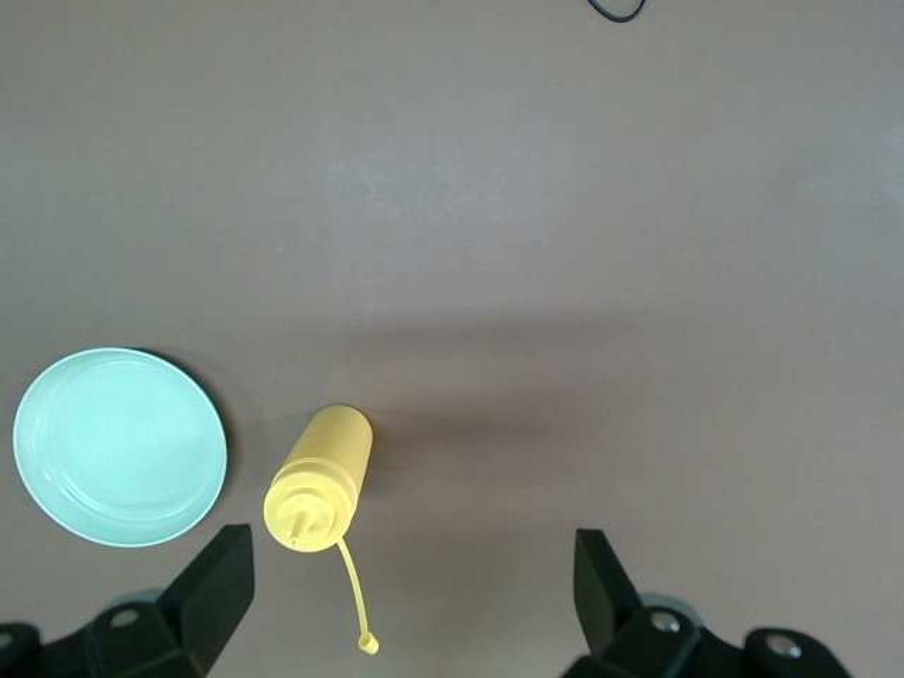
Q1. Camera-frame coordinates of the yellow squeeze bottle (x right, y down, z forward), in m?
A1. [-0.099, 0.108, 0.377]

